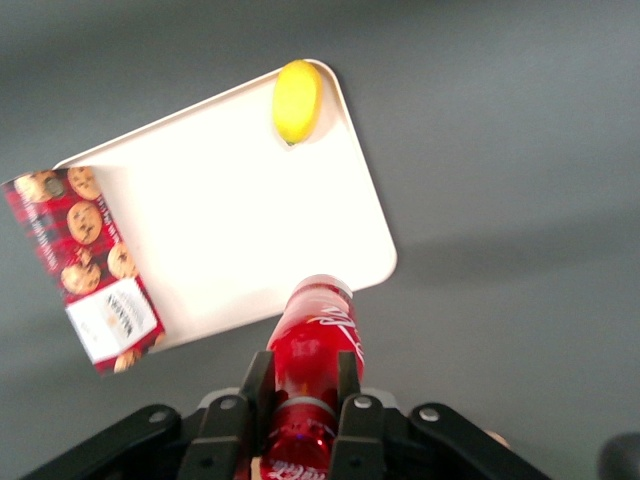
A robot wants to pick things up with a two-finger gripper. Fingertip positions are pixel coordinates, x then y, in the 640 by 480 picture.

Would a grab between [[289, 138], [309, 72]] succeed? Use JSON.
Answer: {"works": false, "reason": "too_narrow"}

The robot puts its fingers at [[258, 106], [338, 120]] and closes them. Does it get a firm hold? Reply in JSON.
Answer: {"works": true}

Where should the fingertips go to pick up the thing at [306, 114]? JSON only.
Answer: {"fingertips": [[266, 102], [331, 109]]}

